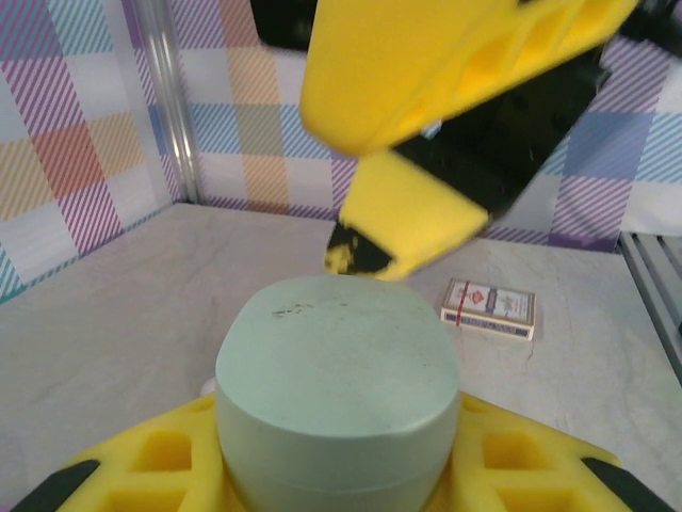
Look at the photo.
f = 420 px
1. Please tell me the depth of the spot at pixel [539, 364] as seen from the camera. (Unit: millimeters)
376
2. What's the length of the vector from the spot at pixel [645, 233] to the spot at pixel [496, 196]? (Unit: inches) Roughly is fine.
22
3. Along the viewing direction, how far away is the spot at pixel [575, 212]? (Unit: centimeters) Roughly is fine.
60
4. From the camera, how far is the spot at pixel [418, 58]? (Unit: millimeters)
62
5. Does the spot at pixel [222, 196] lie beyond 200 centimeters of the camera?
Nope.
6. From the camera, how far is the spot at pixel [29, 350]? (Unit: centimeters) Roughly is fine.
42
